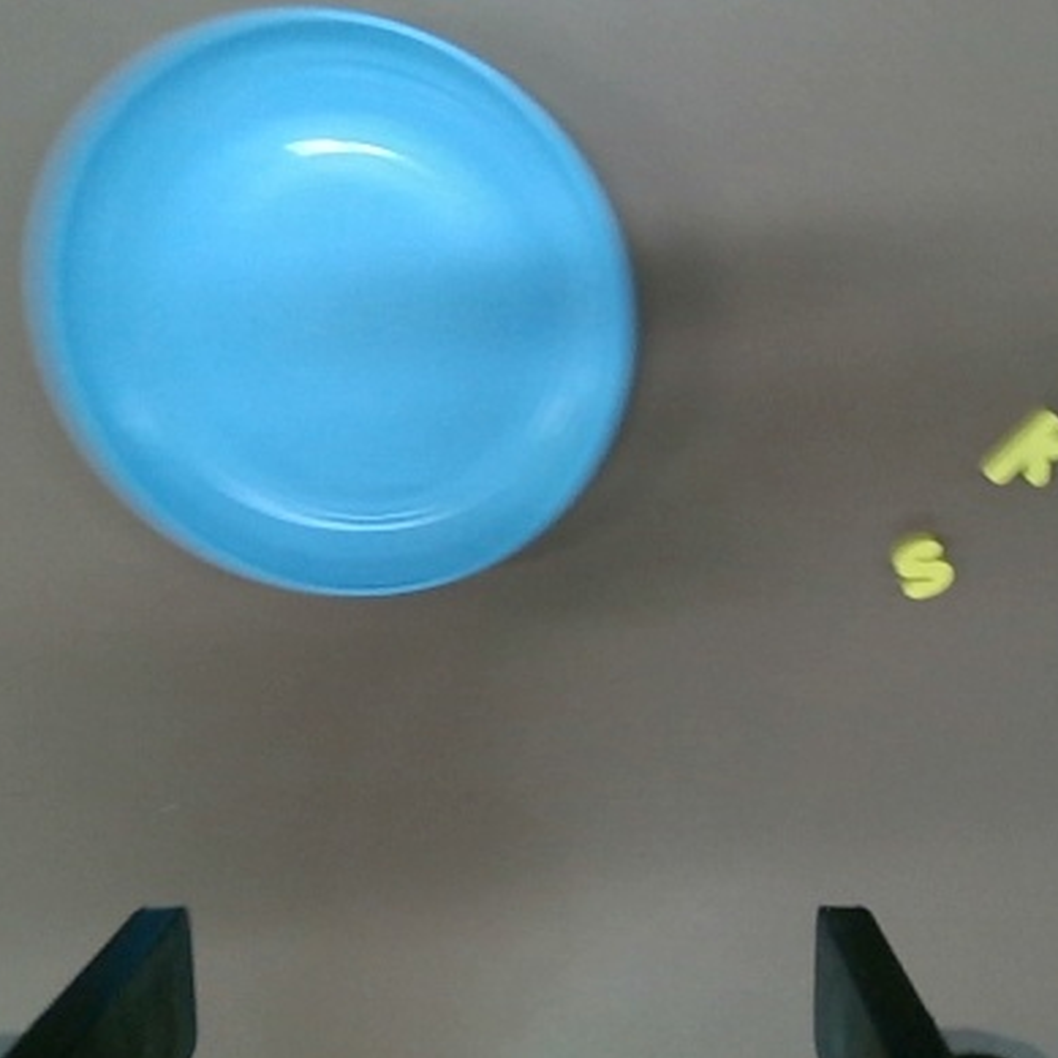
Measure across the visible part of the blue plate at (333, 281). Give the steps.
Real span ≈ 19.6 cm
Edge pixels: (331, 12), (331, 591)
Span in the image = 591 - 12 = 579 px
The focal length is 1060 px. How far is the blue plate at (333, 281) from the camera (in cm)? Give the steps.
Distance from the camera = focal length × real span / span in the image = 1060 × 19.6 / 579 = 35.9 cm
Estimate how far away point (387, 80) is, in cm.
33.8
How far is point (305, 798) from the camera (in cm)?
45.7
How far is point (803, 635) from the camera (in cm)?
43.3
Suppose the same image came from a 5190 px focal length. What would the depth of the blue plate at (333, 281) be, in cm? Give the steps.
Distance from the camera = focal length × real span / span in the image = 5190 × 19.6 / 579 = 175.7 cm
